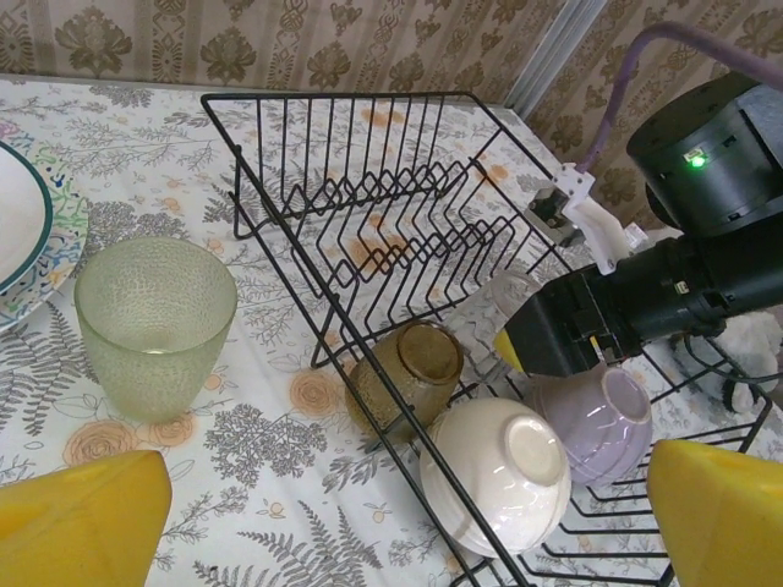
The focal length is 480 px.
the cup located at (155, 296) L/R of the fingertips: Left
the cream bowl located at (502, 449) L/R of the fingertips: Right
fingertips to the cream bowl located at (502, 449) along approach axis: 168 mm
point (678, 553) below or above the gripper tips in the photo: Below
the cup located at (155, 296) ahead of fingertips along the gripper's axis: 195 mm
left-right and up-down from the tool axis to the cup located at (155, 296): 152 mm left, 58 mm down
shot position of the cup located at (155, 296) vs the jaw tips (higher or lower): Higher
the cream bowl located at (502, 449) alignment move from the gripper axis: 68 mm right, 157 mm down
